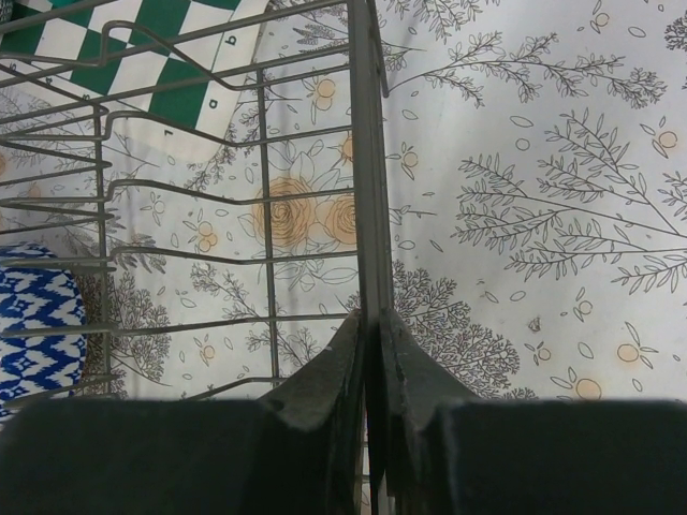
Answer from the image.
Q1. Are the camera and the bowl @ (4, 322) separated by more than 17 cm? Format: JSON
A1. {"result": true}

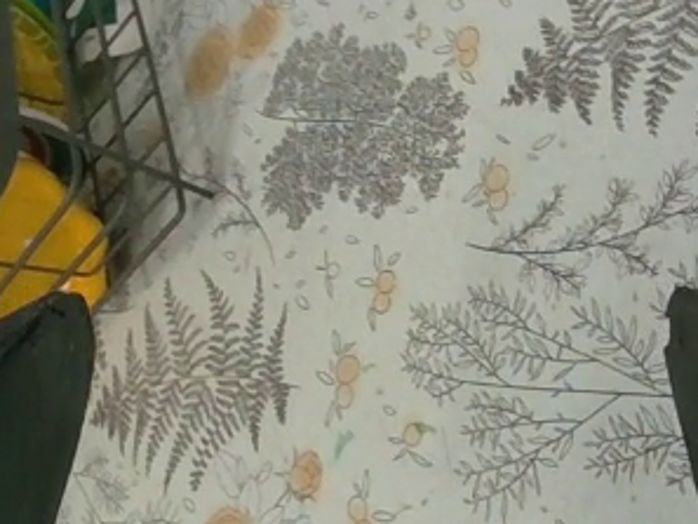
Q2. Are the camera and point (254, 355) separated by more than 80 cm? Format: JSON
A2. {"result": false}

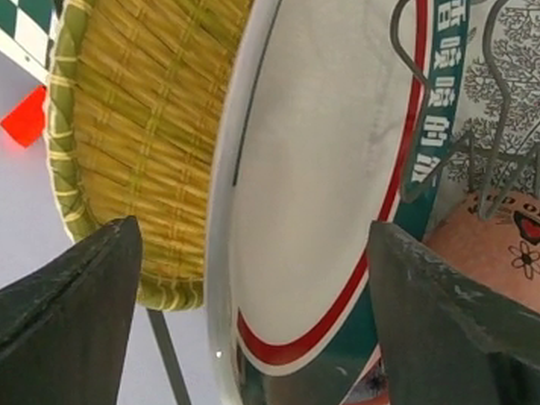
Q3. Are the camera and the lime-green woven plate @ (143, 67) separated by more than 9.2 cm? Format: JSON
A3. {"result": true}

